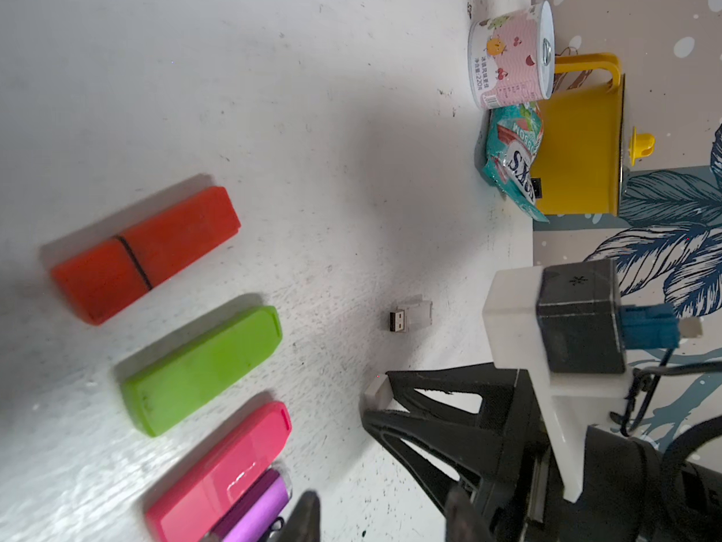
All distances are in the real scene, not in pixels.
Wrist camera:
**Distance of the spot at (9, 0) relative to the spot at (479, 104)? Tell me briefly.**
~359 millimetres

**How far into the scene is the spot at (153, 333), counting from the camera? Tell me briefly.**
Around 126 millimetres.

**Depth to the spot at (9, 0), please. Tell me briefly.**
Close to 98 millimetres.

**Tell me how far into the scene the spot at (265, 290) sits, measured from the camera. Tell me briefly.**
163 millimetres from the camera.

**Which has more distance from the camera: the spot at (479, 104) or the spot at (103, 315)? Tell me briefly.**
The spot at (479, 104) is further.

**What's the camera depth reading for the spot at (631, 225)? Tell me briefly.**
I'd estimate 603 millimetres.

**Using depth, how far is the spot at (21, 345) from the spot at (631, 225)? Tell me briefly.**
728 millimetres or so.

